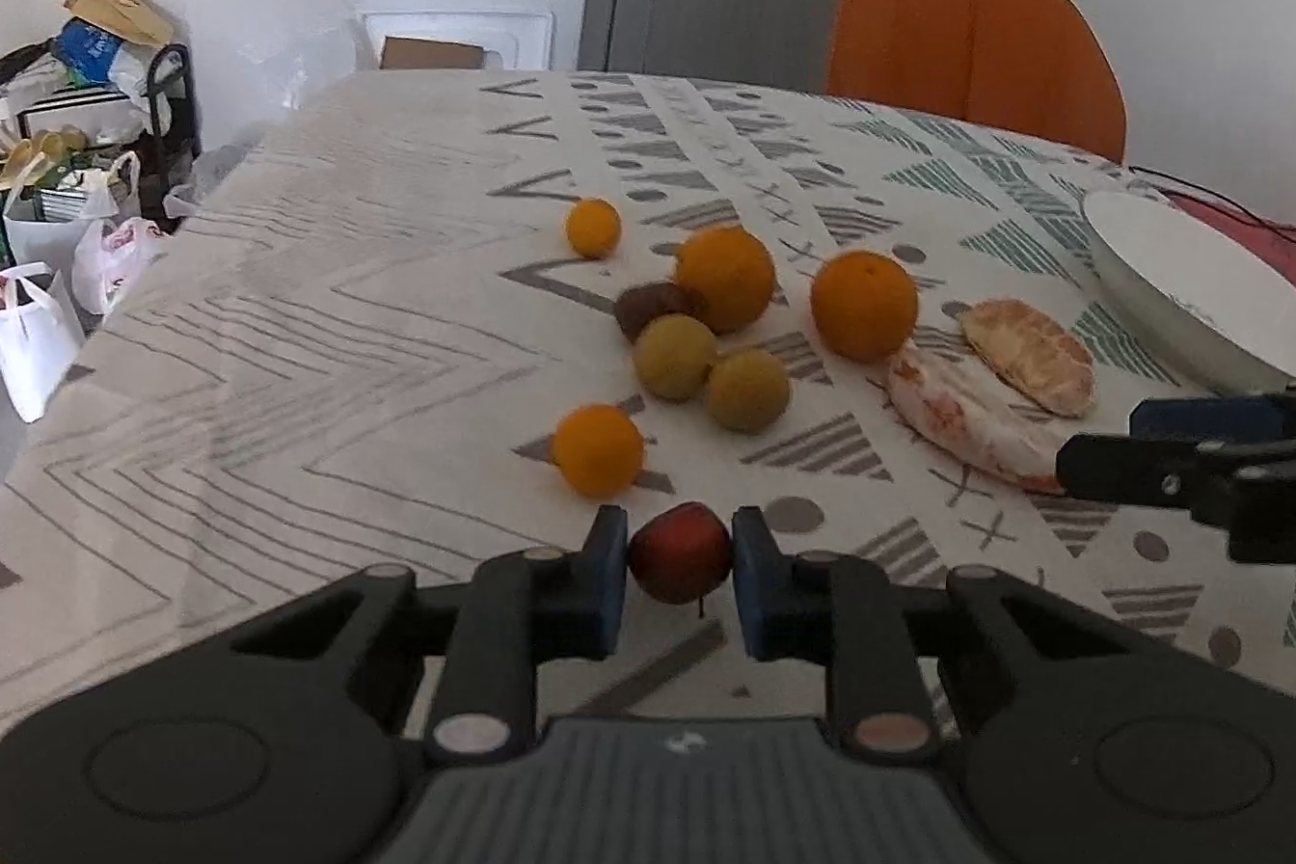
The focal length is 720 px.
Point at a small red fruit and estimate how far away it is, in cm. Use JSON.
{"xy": [679, 550], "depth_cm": 13.4}
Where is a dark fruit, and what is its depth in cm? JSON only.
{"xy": [645, 307], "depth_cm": 24.6}
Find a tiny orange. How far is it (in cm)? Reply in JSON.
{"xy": [592, 227], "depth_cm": 28.5}
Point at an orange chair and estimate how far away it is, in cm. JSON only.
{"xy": [976, 48], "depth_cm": 83.8}
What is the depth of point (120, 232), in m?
1.093
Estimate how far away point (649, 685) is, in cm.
15.2
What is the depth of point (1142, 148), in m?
1.071
